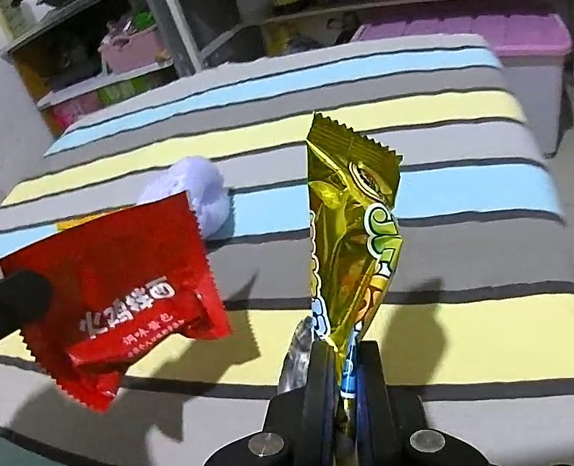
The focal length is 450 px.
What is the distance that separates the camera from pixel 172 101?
0.51 metres

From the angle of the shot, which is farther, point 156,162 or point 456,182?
point 156,162

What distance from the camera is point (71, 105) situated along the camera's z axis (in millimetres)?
1385

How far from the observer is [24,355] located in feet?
0.88

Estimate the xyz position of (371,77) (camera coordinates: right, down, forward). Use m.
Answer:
(0.077, -0.147, 0.396)

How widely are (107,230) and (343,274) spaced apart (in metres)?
0.10

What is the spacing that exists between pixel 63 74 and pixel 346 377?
1593 mm

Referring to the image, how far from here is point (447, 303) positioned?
193mm

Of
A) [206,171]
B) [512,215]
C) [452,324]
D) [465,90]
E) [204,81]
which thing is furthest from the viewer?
[204,81]

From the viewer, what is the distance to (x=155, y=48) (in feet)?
3.52

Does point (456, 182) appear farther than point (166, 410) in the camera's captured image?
Yes

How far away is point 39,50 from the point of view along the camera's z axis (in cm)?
129.1

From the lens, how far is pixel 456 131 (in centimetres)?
29.0

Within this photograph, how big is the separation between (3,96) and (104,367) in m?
1.52

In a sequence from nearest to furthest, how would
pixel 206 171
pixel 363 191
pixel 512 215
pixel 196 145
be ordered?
pixel 363 191 < pixel 512 215 < pixel 206 171 < pixel 196 145

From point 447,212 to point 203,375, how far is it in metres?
0.16

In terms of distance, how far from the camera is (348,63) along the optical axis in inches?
16.97

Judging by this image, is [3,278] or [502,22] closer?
[3,278]

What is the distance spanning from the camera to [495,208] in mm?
225

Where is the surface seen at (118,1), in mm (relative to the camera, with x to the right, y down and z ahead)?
(-534, -702, 1162)

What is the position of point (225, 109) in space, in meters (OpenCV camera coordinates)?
(-0.064, -0.126, 0.442)

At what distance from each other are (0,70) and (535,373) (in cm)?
164.0

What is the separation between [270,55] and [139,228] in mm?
1302
